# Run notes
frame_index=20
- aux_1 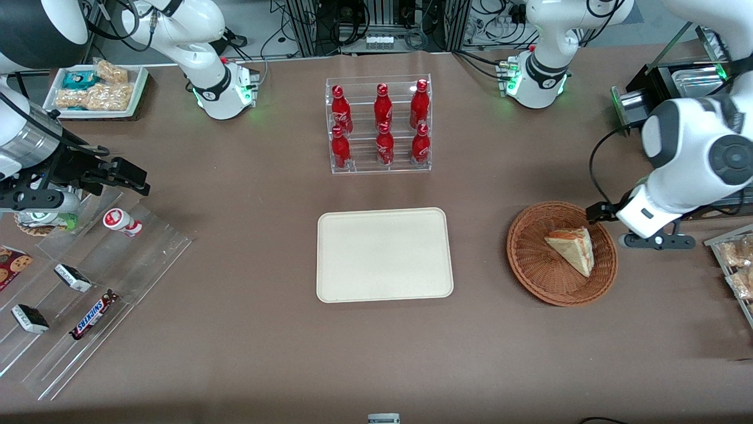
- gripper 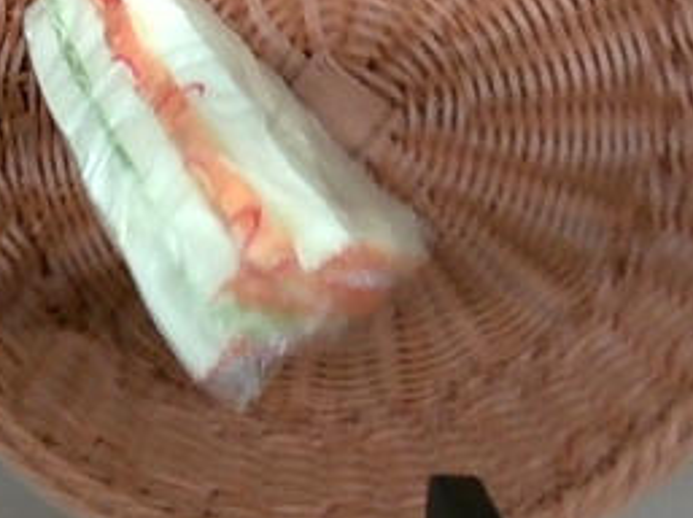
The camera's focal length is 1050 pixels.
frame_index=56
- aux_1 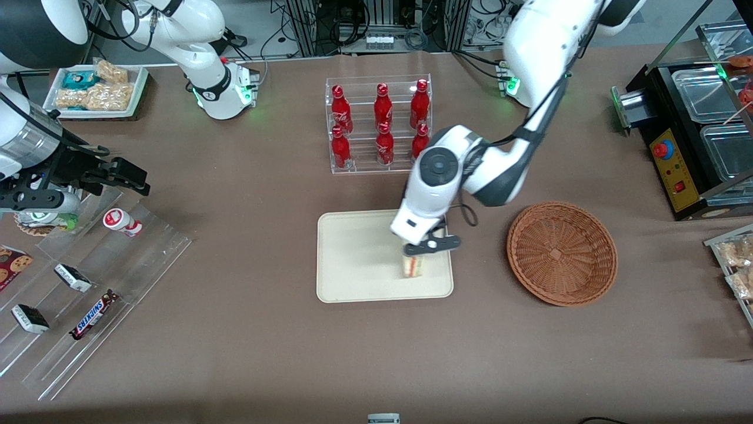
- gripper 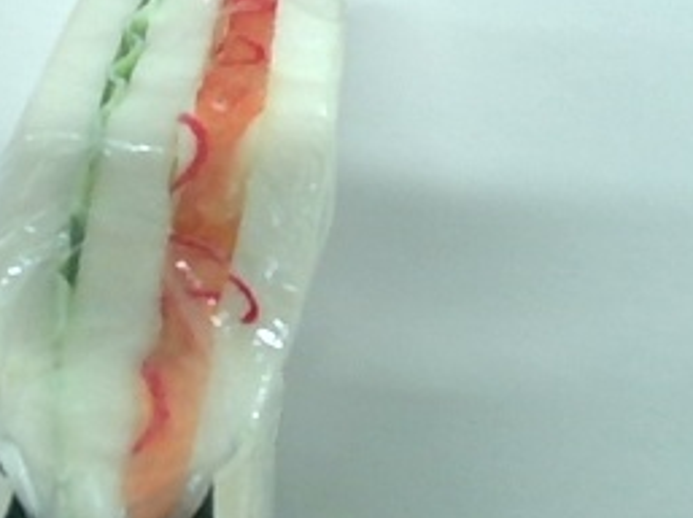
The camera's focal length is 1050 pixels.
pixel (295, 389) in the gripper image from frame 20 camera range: 365 mm
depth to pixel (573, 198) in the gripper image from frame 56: 300 mm
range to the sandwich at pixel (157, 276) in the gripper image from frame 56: 129 mm
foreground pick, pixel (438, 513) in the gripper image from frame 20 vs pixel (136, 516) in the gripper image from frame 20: Pixel (438, 513) in the gripper image from frame 20
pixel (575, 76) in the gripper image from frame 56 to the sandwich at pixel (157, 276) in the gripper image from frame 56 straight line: 191 mm
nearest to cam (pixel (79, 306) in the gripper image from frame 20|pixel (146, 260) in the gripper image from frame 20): Pixel (146, 260) in the gripper image from frame 20
